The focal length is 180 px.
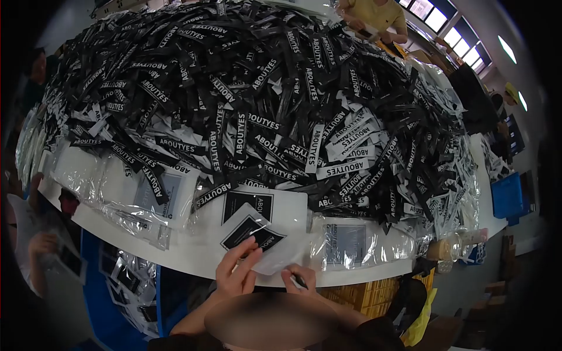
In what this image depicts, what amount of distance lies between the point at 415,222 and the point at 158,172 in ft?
2.014

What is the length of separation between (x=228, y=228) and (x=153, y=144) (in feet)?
0.794

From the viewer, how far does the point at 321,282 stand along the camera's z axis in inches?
13.98

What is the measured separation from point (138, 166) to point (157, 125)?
0.096 m

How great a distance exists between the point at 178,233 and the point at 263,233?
0.185 meters

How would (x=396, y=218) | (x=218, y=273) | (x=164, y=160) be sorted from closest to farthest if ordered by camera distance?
(x=218, y=273) → (x=164, y=160) → (x=396, y=218)

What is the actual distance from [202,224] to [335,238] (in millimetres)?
283

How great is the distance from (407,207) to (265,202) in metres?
0.339

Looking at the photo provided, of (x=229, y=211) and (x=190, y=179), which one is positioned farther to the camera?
(x=229, y=211)

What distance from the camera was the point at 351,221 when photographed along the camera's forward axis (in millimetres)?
368

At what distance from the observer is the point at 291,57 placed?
0.345 metres

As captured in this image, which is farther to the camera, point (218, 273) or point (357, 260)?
point (357, 260)

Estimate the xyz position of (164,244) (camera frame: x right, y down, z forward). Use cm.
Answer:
(-24.6, 15.1, 31.2)

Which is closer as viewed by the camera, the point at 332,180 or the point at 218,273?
the point at 218,273

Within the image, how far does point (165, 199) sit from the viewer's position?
293 millimetres

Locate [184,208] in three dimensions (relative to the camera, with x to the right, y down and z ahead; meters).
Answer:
(-0.174, 0.064, 0.300)

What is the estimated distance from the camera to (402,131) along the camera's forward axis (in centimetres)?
34.0

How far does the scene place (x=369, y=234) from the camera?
35.7cm

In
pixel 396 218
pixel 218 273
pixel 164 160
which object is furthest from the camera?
pixel 396 218

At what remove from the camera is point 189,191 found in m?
0.315

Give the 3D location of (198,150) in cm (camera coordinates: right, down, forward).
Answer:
(-16.2, -5.0, 33.8)

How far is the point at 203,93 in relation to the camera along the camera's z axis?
0.307 m

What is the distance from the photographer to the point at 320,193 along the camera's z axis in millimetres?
370
